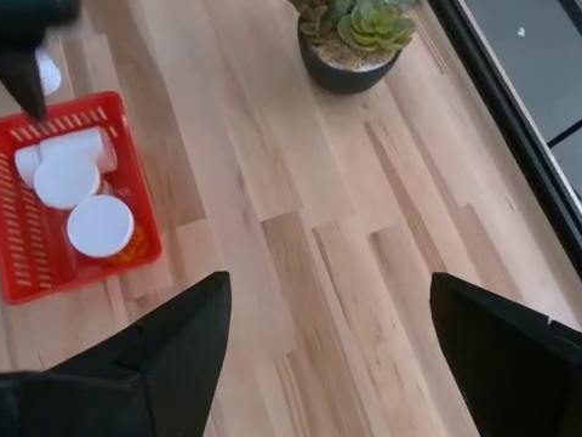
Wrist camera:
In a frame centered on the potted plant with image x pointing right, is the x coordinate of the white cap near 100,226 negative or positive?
Negative
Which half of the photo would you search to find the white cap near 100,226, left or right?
Left
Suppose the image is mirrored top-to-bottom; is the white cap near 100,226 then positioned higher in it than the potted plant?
Yes
